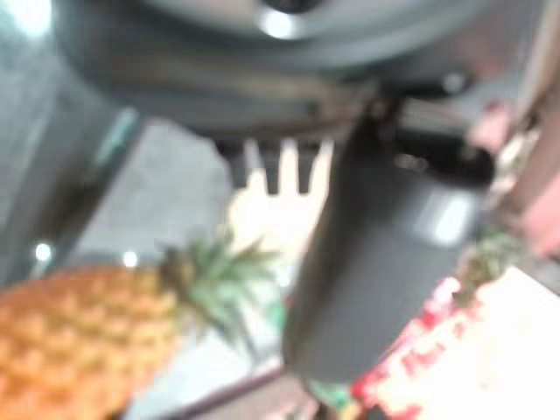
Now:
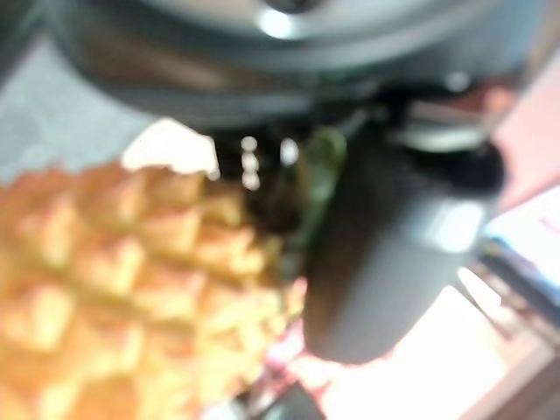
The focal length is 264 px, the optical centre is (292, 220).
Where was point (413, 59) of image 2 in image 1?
on the gripper
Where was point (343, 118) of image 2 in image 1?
on the gripper
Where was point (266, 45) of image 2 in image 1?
on the gripper
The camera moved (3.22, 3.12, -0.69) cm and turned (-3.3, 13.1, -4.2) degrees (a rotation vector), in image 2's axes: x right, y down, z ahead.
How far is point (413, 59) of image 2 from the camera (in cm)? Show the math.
Same point in image 1: it moves with the camera, so can't triangulate
Depth ≈ 4.5 cm
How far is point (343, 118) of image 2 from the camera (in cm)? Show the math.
Same point in image 1: it moves with the camera, so can't triangulate
Depth ≈ 6.2 cm
